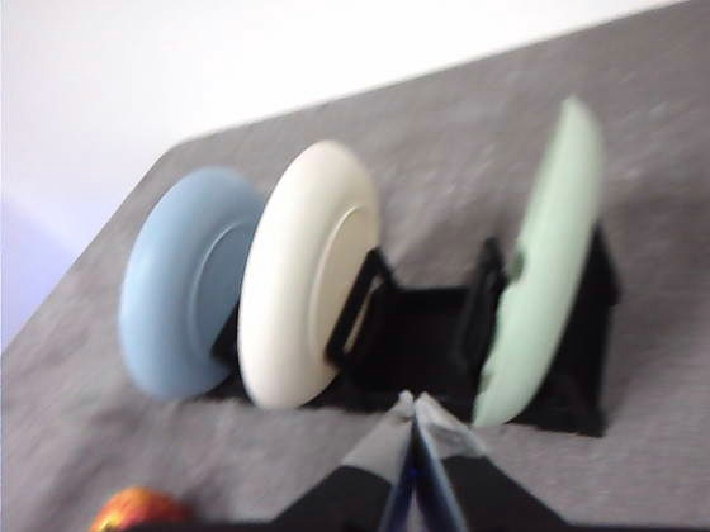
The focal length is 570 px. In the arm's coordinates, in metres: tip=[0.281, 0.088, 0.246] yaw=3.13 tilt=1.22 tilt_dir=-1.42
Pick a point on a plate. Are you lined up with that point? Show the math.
Plate: pixel (190, 252)
Spot straight below the gripper: below the image
Error right in the image ≈ -0.206 m
Error up in the image ≈ 0.245 m
Image right, in the arm's axes = (cos(yaw), sin(yaw)) = (cos(3.13), sin(3.13)) = (-1.000, 0.012)
Image up, in the arm's axes = (-sin(yaw), cos(yaw)) = (-0.012, -1.000)
Move = error right × image right + error up × image up = -0.206 × (-1.000, 0.012) + 0.245 × (-0.012, -1.000) = (0.203, -0.247) m
New position = tip + move = (0.281, 0.088) + (0.203, -0.247) = (0.484, -0.159) m
Length of the move = √(0.203² + (-0.247)²) = 0.320 m
Lined up (within 0.02 m)? 0.320 ≥ 0.02, so no
